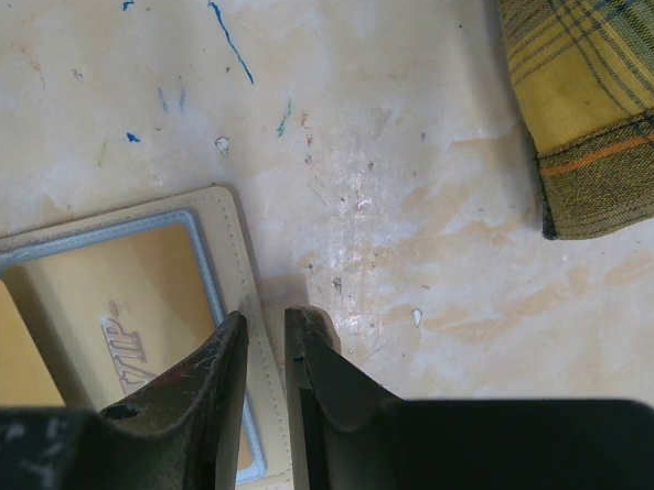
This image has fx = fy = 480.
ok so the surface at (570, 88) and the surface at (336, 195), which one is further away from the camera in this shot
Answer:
the surface at (336, 195)
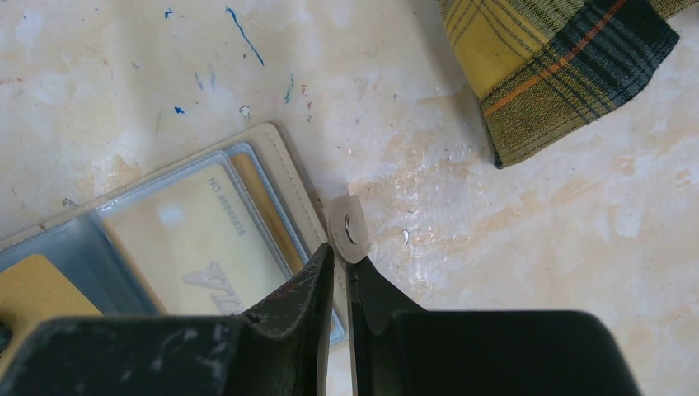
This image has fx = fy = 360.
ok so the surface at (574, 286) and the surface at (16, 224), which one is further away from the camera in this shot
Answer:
the surface at (574, 286)
